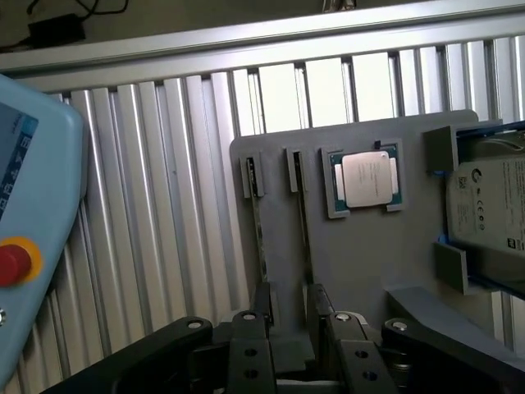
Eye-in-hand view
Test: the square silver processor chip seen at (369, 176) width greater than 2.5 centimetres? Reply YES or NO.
YES

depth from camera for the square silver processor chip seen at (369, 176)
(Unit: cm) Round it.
around 25 centimetres

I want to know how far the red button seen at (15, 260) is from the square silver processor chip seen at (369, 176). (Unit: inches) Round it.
around 11 inches

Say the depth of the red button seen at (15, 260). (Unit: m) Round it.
around 0.23 metres

